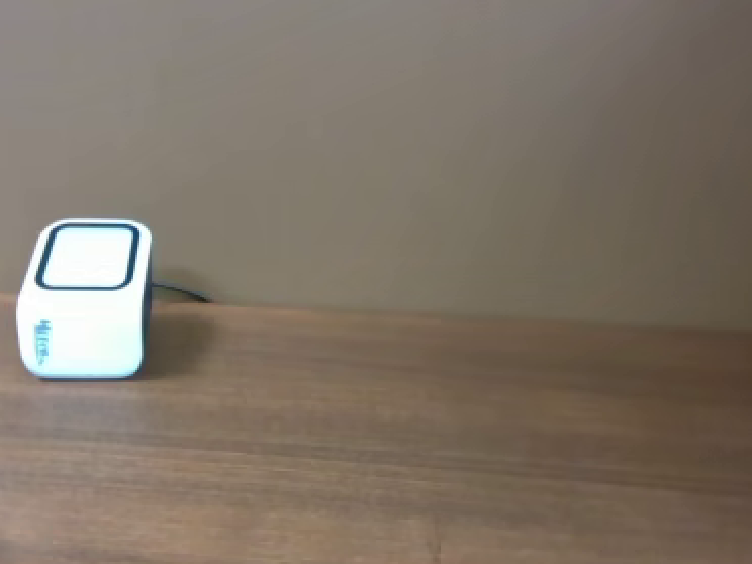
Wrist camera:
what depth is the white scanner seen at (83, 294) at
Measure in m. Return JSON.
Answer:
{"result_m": 0.479}
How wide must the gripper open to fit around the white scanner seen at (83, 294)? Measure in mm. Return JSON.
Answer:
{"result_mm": 94}
